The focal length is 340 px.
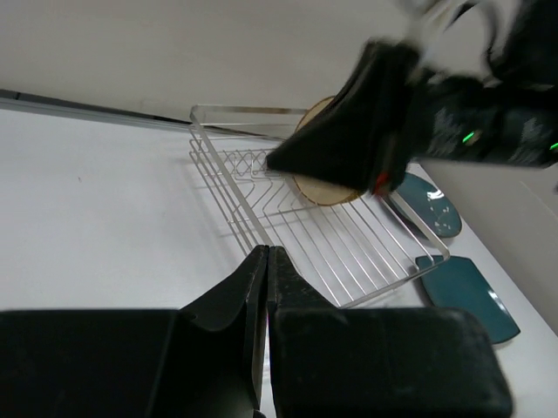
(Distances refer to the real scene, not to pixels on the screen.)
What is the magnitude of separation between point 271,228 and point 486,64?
16.55 inches

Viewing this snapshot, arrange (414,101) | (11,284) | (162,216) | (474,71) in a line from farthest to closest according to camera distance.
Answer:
(474,71) → (162,216) → (11,284) → (414,101)

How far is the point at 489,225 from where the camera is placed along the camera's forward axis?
0.873 metres

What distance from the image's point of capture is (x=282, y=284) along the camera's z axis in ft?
0.317

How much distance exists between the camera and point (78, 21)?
0.527m

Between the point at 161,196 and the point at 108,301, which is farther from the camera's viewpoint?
the point at 161,196

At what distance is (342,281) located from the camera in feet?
1.879

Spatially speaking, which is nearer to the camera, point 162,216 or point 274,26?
point 162,216

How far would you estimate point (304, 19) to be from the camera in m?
0.637

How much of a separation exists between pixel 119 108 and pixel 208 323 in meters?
0.693

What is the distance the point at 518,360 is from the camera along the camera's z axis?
607mm

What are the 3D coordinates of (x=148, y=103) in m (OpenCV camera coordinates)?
(-0.260, -0.217, 0.663)

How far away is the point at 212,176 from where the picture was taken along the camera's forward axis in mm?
623

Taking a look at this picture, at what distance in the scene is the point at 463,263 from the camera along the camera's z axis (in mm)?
711

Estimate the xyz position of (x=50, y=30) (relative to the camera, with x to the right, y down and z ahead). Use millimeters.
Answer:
(-359, -286, 524)

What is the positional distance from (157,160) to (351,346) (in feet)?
2.032

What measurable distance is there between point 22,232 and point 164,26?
392mm

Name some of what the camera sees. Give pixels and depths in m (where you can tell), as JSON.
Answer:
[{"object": "tan plate", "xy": [324, 190]}, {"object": "rack", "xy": [349, 252], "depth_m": 0.628}]
